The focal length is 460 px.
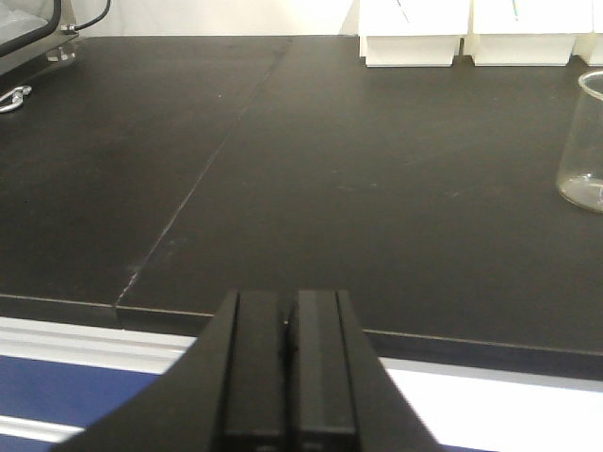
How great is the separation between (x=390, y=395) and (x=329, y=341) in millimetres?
18

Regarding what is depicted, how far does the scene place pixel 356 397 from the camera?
0.075 metres

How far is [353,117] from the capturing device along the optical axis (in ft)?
1.827

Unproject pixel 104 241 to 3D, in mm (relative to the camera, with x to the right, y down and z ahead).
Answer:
(-153, 30, 383)

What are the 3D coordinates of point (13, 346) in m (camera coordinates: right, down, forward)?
(-0.218, 0.111, 0.370)

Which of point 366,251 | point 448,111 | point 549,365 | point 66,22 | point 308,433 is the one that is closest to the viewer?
point 308,433

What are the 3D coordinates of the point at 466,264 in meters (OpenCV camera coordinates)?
(0.124, 0.041, 0.328)

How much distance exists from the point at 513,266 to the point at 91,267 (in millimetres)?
306

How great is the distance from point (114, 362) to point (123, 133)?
11.71 inches

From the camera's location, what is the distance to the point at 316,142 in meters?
0.505

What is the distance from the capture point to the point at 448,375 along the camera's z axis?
0.942ft

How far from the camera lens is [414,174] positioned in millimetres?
436

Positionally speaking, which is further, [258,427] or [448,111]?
[448,111]

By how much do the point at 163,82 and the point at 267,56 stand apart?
7.56 inches

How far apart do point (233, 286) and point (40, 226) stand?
0.653 feet

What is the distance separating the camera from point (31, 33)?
0.764 m

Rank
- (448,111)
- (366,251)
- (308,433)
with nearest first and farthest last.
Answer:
(308,433), (366,251), (448,111)

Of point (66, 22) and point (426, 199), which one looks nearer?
point (426, 199)

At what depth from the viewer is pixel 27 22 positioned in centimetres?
78.0

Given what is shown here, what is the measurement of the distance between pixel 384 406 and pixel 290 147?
43.8cm

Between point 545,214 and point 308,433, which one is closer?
point 308,433

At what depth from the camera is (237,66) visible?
2.530ft

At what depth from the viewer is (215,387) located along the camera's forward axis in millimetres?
75
